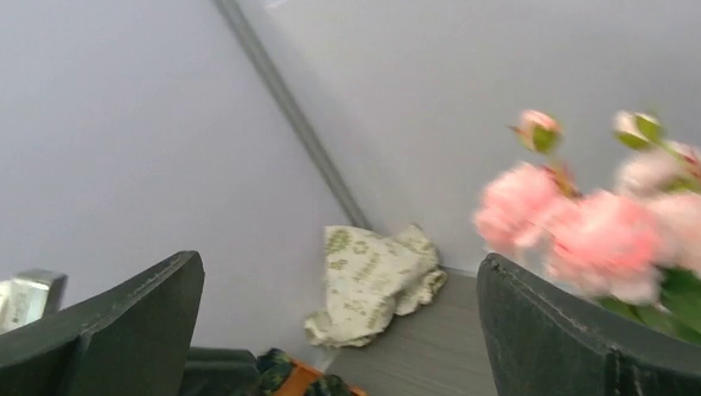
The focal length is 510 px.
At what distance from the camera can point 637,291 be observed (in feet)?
1.047

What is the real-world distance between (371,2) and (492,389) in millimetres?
594

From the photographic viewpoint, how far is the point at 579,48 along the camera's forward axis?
0.587 metres

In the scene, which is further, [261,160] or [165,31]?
[261,160]

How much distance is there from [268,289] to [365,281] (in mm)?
189

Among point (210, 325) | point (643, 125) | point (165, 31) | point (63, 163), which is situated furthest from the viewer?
point (210, 325)

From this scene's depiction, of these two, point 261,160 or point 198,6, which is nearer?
point 198,6

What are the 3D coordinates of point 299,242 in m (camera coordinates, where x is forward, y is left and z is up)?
(1.029, 0.102, -0.089)

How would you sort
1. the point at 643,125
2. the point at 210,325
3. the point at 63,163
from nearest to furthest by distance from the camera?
the point at 643,125, the point at 63,163, the point at 210,325

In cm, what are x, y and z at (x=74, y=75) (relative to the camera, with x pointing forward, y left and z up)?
(74.9, 40.8, 18.1)

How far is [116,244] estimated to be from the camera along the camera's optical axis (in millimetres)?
800

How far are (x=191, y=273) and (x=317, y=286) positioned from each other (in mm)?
940

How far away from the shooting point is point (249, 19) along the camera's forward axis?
3.014ft

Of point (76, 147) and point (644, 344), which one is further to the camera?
point (76, 147)

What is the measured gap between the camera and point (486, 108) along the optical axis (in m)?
0.725

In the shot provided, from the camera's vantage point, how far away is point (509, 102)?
69.3cm

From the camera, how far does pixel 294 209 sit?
101.5 cm

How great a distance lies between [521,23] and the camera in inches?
24.13

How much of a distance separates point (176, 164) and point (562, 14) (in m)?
0.618

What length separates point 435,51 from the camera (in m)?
0.716

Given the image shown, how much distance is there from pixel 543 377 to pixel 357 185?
0.952 metres

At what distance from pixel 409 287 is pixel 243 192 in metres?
0.356

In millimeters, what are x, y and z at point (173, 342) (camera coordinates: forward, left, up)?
(126, 44, -36)
